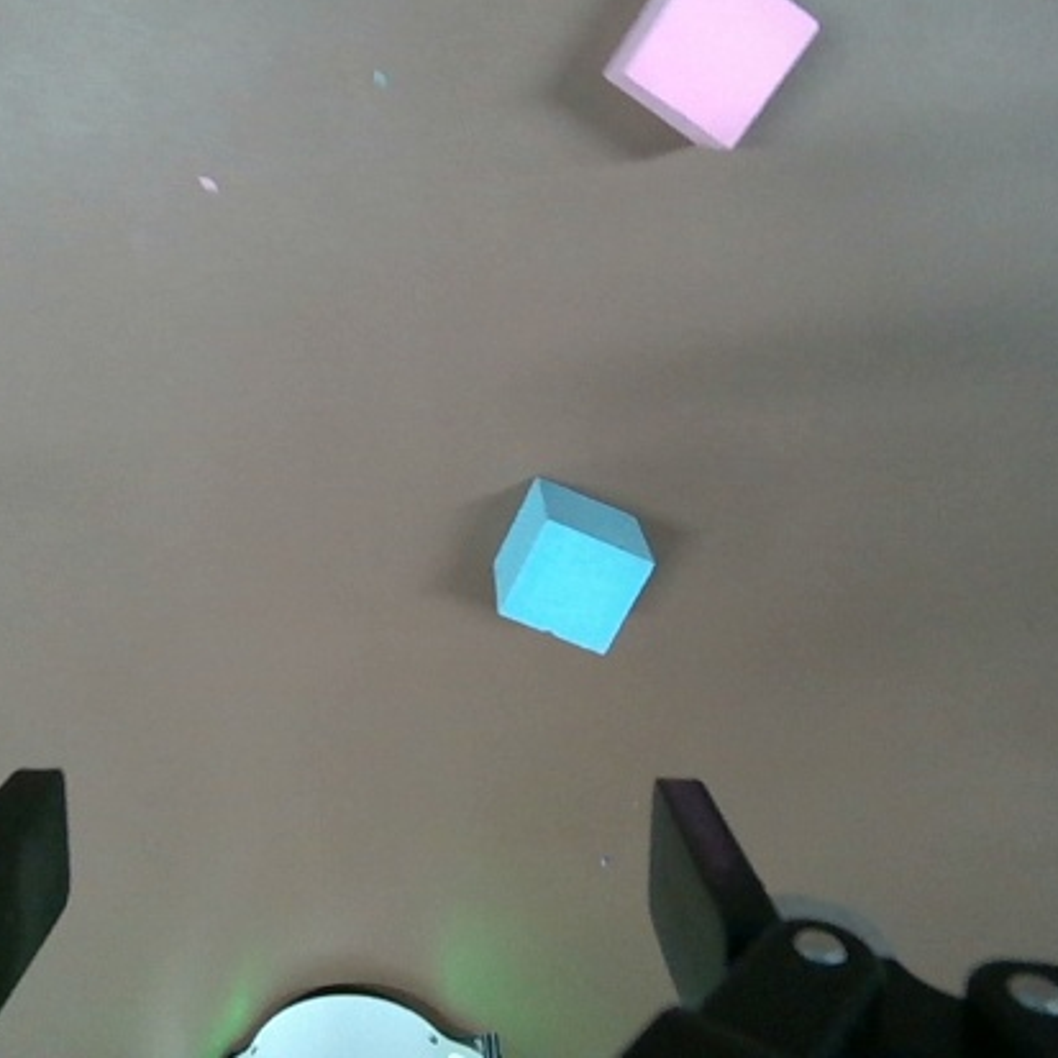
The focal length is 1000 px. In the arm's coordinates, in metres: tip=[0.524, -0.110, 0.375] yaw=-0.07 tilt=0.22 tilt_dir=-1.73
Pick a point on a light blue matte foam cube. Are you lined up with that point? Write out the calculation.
Light blue matte foam cube: pixel (572, 564)
Where the gripper would land: (416, 353)
Gap right in the picture ≈ 0.078 m
Gap up in the picture ≈ -0.098 m
Picture right, in the arm's axes = (cos(yaw), sin(yaw)) = (cos(-0.07), sin(-0.07)) = (0.998, -0.070)
Picture up, in the arm's axes = (-sin(yaw), cos(yaw)) = (0.070, 0.998)
Move = gap right × picture right + gap up × picture up = 0.078 × (0.998, -0.070) + (-0.098) × (0.070, 0.998) = (0.071, -0.103) m
Target = tip + move = (0.524, -0.110) + (0.071, -0.103) = (0.595, -0.213) m
Distance to move = √(0.071² + (-0.103)²) = 0.125 m
Lined up (within 0.02 m)? 0.125 ≥ 0.02, so no
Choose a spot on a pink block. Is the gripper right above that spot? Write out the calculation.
Pink block: pixel (713, 44)
Where the gripper would land: (416, 353)
Gap right in the picture ≈ 0.129 m
Gap up in the picture ≈ 0.144 m
Picture right, in the arm's axes = (cos(yaw), sin(yaw)) = (cos(-0.07), sin(-0.07)) = (0.998, -0.070)
Picture up, in the arm's axes = (-sin(yaw), cos(yaw)) = (0.070, 0.998)
Move = gap right × picture right + gap up × picture up = 0.129 × (0.998, -0.070) + 0.144 × (0.070, 0.998) = (0.139, 0.135) m
Target = tip + move = (0.524, -0.110) + (0.139, 0.135) = (0.663, 0.025) m
Distance to move = √(0.139² + 0.135²) = 0.194 m
Lined up (within 0.02 m)? 0.194 ≥ 0.02, so no
